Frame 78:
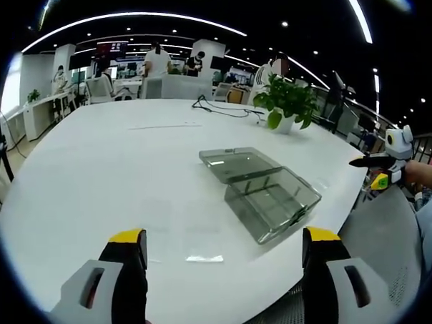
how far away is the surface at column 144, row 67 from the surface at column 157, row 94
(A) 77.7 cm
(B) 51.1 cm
A
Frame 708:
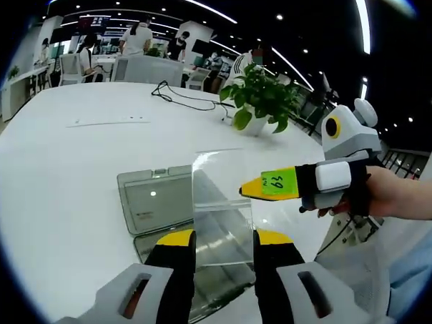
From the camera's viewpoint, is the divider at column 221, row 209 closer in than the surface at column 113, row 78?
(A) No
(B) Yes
B
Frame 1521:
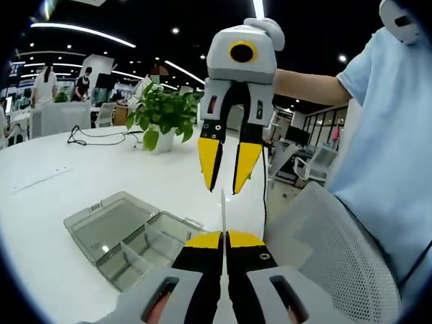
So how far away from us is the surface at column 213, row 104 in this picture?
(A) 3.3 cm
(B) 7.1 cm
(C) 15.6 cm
C
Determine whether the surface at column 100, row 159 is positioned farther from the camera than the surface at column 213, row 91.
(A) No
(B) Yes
B
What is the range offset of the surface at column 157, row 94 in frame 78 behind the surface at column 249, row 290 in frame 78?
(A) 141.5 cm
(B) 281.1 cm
A
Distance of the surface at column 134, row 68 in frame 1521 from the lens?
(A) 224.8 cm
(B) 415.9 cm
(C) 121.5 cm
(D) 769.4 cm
B
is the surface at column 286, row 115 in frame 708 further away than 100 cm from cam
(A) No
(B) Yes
A
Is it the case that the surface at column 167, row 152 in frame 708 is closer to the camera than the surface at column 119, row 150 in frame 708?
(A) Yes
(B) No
B
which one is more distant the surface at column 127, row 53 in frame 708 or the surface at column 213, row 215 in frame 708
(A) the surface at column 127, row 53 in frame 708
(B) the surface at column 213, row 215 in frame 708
A
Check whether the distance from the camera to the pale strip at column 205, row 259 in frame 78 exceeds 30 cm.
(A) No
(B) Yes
A
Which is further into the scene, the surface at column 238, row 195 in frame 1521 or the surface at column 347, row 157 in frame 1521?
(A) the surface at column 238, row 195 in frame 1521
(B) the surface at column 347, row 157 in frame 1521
A
